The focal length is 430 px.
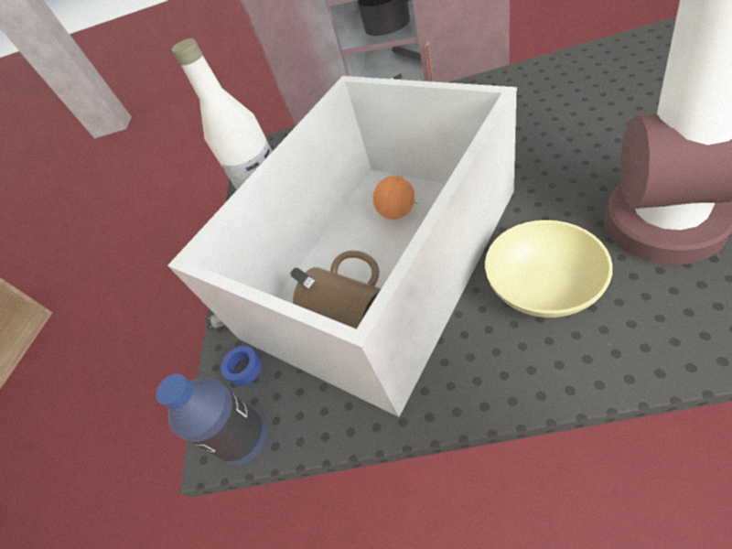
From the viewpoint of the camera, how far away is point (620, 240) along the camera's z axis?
1.772 feet

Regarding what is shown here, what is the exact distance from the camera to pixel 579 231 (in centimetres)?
53.3

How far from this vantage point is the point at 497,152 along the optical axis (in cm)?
53.2

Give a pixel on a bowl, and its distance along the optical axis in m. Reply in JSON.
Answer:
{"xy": [548, 268], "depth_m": 0.555}

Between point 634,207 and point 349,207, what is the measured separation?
0.41 metres

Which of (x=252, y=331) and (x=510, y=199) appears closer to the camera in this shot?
(x=252, y=331)

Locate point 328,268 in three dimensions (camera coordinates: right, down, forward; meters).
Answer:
(-0.056, -0.009, 0.649)

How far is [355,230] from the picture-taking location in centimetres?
68.4

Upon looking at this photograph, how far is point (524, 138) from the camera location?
72.1cm

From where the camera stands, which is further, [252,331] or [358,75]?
[358,75]

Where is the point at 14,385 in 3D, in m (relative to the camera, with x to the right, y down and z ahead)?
(-1.298, 0.410, 1.597)

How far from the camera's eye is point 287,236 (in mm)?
623

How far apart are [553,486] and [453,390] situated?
695 mm

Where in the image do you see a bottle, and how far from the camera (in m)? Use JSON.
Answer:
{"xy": [212, 418], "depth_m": 0.426}

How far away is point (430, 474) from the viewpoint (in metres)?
1.07

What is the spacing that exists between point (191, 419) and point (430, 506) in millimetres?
804

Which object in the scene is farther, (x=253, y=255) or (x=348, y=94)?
(x=348, y=94)

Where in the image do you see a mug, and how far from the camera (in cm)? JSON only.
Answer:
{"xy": [339, 292], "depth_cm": 52.5}

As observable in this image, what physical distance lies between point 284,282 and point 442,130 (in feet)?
1.04

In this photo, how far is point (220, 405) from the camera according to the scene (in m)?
0.43
